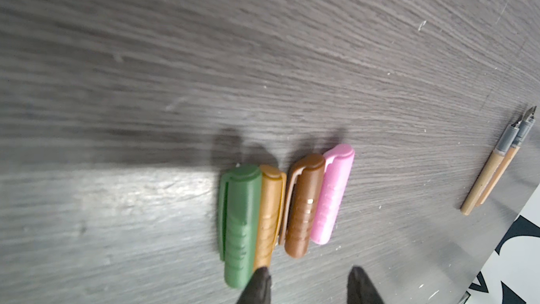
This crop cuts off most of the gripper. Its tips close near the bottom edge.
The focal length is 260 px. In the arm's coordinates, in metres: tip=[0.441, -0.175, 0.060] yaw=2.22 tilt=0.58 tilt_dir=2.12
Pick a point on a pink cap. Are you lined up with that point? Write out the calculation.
Pink cap: at (341, 155)
Where the gripper would land: (264, 223)
Gap right in the picture ≈ 0.045 m
Gap up in the picture ≈ 0.016 m
Picture right, in the arm's axes = (cos(yaw), sin(yaw)) = (cos(2.22), sin(2.22)) = (-0.605, 0.797)
Picture up, in the arm's axes = (-sin(yaw), cos(yaw)) = (-0.797, -0.605)
Move = gap right * picture right + gap up * picture up = 0.045 * (-0.605, 0.797) + 0.016 * (-0.797, -0.605) = (-0.040, 0.026) m
Goal = tip + move = (0.441, -0.175) + (-0.040, 0.026) = (0.401, -0.149) m
Distance to move = sqrt((-0.040)^2 + 0.026^2) = 0.048 m
Lined up (within 0.02 m)? 0.048 >= 0.02, so no
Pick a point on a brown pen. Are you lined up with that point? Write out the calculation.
Brown pen: at (307, 171)
Where the gripper would land: (264, 223)
Gap right in the picture ≈ 0.025 m
Gap up in the picture ≈ 0.015 m
Picture right, in the arm's axes = (cos(yaw), sin(yaw)) = (cos(2.22), sin(2.22)) = (-0.605, 0.797)
Picture up, in the arm's axes = (-sin(yaw), cos(yaw)) = (-0.797, -0.605)
Move = gap right * picture right + gap up * picture up = 0.025 * (-0.605, 0.797) + 0.015 * (-0.797, -0.605) = (-0.027, 0.011) m
Goal = tip + move = (0.441, -0.175) + (-0.027, 0.011) = (0.414, -0.164) m
Distance to move = sqrt((-0.027)^2 + 0.011^2) = 0.029 m
Lined up (within 0.02 m)? 0.029 >= 0.02, so no
